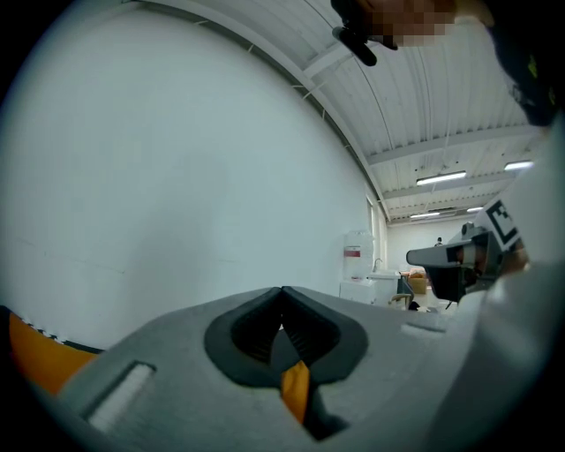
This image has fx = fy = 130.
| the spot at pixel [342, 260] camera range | 1202 mm |
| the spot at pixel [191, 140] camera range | 406 mm |
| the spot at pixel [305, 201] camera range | 858 mm |
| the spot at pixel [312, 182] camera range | 962 mm |
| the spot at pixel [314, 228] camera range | 906 mm |
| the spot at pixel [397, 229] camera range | 4861 mm |
